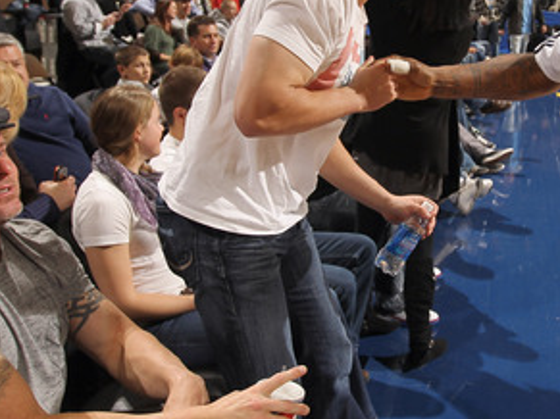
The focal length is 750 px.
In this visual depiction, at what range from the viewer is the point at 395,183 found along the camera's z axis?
3.20 meters

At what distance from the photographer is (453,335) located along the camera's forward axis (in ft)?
12.0

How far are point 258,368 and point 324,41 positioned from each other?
83 centimetres

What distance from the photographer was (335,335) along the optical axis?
6.95 ft

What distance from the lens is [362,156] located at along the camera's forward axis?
3285 millimetres

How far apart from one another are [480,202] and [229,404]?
14.3 ft

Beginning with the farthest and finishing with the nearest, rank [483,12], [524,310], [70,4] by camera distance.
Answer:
[483,12], [70,4], [524,310]

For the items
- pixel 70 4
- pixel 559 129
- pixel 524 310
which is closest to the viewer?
pixel 524 310

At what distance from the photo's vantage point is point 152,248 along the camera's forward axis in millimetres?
2623

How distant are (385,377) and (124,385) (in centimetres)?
160

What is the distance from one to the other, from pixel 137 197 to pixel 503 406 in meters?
1.71

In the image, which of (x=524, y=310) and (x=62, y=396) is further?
(x=524, y=310)

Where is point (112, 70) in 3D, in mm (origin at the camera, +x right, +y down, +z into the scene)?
(-1340, -1129, 6232)

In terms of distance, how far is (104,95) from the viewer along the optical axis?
2661 mm

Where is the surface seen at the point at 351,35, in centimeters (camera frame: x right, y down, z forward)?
(18, -44, 189)

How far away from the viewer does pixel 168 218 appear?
2.00 metres

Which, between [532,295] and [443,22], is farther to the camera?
[532,295]

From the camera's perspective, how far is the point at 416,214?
2.58 m

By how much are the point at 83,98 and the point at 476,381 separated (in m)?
2.51

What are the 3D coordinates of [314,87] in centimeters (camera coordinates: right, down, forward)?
(9, -31, 188)

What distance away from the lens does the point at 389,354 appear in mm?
3479

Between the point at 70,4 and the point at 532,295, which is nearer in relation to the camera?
the point at 532,295

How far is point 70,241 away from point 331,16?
4.64ft
